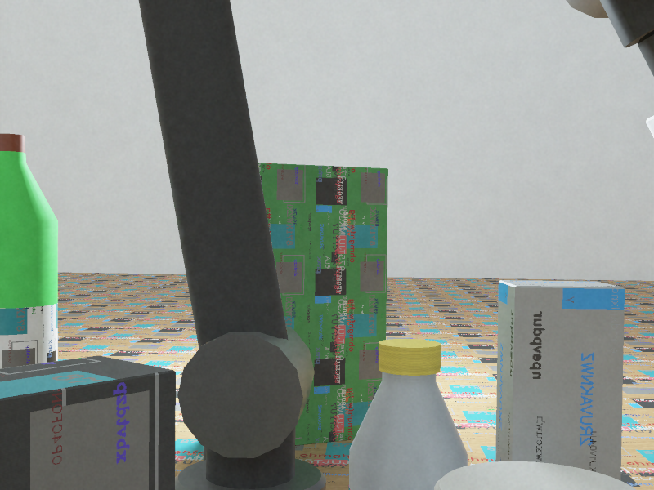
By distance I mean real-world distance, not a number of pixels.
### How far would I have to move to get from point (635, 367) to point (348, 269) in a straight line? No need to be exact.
715 millimetres

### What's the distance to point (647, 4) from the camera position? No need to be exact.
574 millimetres

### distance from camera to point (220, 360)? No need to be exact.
577 millimetres

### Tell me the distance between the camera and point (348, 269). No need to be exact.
856 millimetres

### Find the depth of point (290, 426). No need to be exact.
575 millimetres

